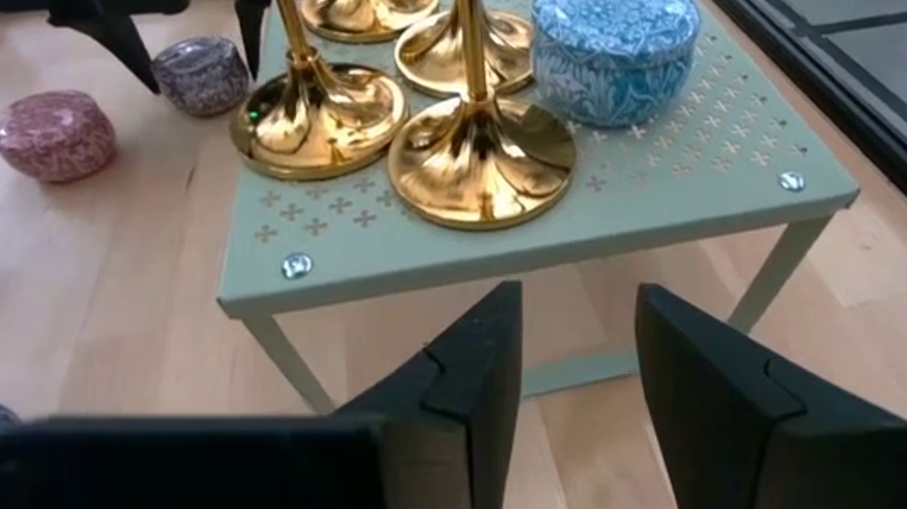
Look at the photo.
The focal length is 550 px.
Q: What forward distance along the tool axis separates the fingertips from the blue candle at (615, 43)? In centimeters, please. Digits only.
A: 10.0
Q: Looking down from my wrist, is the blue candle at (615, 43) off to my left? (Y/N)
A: N
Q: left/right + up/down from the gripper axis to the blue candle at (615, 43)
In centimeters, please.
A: 1.7 right and 4.4 up
